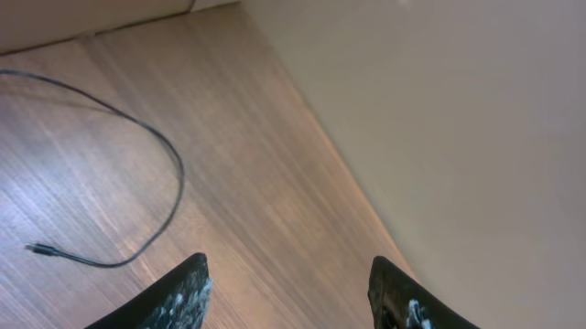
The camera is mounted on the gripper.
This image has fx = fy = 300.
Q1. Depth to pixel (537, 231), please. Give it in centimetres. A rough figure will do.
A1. ~43 centimetres

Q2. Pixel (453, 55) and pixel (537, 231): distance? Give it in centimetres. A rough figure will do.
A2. ~29 centimetres

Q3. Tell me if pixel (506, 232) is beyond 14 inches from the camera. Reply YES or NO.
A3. YES

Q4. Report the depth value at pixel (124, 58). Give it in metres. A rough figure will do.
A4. ~0.39 metres

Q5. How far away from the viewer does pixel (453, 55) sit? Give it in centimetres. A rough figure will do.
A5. ~38 centimetres

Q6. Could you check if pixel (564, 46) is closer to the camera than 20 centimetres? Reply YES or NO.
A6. NO

